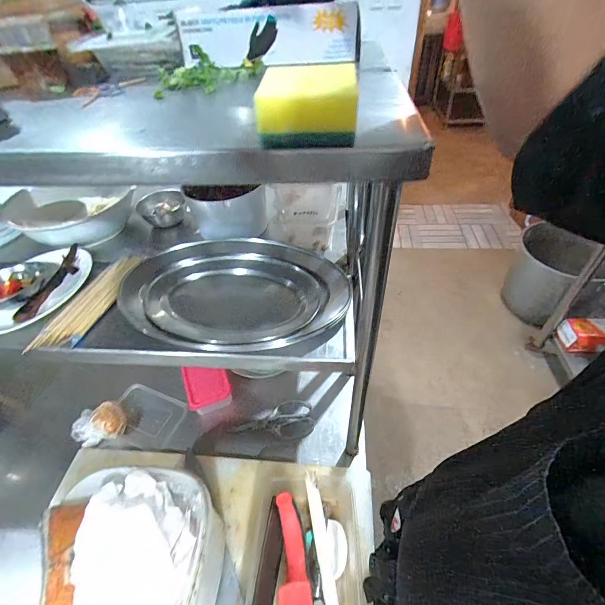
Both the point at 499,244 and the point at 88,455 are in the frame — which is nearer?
the point at 88,455

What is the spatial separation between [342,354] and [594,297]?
1677 mm

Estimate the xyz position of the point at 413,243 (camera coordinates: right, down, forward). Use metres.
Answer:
(0.827, -0.444, 2.471)

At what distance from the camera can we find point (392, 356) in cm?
182.4

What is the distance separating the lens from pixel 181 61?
0.444 meters

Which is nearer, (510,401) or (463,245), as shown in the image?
(510,401)

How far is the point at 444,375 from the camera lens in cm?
164.5

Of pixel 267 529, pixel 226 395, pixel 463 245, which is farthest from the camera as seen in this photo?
pixel 463 245

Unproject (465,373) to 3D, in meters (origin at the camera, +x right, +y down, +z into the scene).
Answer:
(0.809, 0.353, 1.645)

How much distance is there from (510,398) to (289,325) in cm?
150.1

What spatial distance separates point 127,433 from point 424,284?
1855mm

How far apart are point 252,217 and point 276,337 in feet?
0.872

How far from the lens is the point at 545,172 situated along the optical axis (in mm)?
309

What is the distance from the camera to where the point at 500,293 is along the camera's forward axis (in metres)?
2.049

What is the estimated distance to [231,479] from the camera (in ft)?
2.068

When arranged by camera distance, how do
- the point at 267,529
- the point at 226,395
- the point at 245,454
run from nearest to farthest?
the point at 267,529
the point at 245,454
the point at 226,395

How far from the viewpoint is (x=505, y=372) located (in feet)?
5.376

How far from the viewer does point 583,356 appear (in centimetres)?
153.3

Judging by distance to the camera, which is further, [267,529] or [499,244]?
[499,244]

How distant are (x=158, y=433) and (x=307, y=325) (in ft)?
1.567

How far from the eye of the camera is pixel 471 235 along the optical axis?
2559mm

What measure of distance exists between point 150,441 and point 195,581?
0.379m

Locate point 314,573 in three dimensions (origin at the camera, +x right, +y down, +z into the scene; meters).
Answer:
(0.019, 0.417, 0.509)
